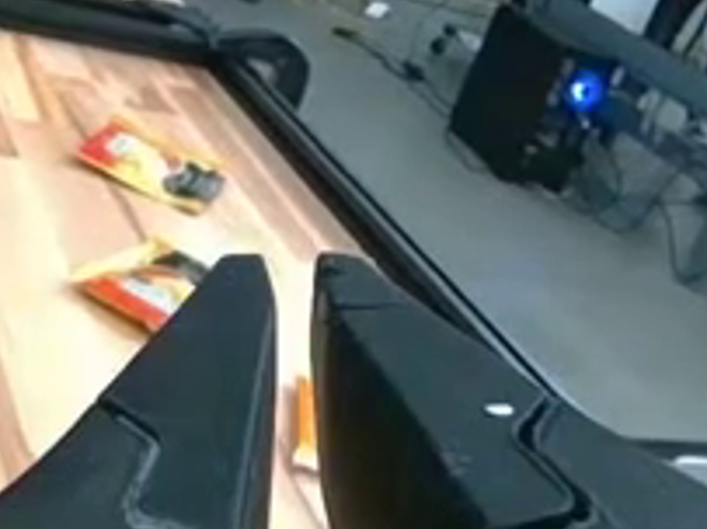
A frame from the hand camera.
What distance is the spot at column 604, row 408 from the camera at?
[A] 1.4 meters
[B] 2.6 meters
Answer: [B]
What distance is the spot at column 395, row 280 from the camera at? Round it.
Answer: 0.6 meters
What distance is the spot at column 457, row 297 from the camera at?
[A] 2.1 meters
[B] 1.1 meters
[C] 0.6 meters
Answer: [C]
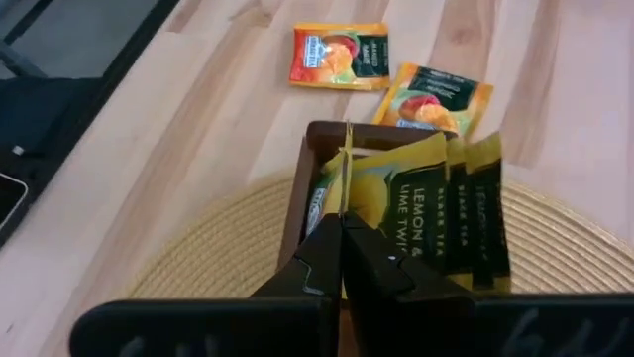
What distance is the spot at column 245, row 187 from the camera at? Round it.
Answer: 0.2 meters
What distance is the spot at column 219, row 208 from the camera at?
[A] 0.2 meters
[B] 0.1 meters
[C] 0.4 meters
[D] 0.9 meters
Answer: [A]
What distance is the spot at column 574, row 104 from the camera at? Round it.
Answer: 0.2 meters
